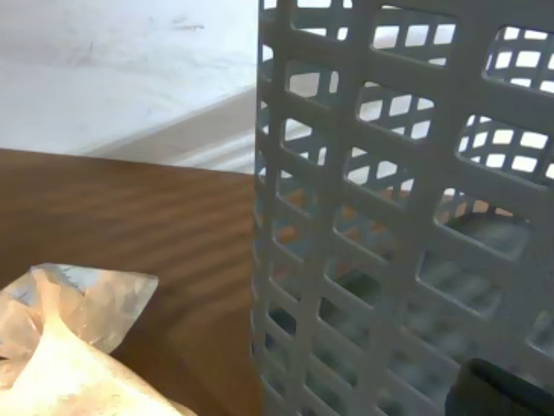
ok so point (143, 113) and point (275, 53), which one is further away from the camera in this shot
point (143, 113)
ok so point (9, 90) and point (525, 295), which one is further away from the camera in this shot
point (9, 90)
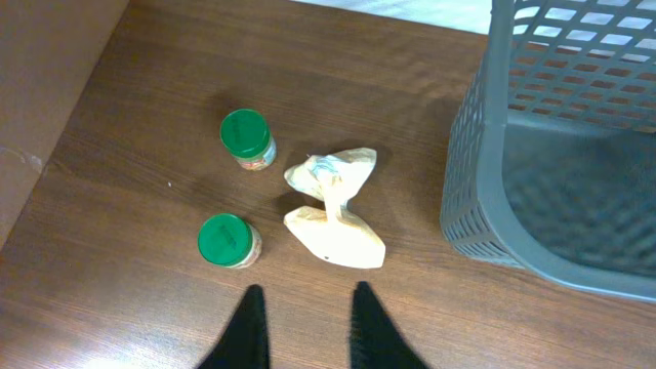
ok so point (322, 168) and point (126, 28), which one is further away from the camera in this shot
point (126, 28)
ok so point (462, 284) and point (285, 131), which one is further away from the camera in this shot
point (285, 131)
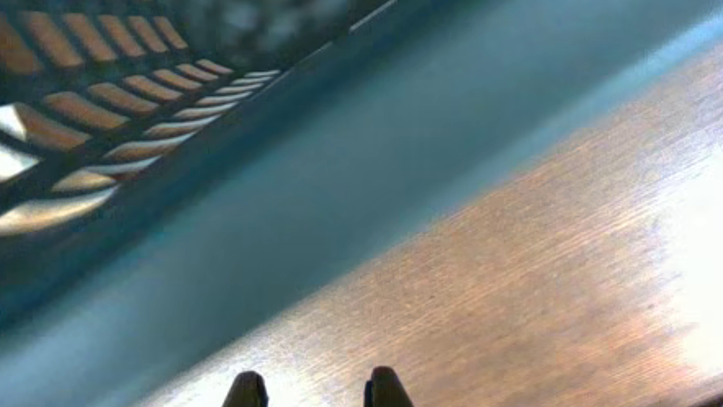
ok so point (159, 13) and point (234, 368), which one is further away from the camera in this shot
point (234, 368)
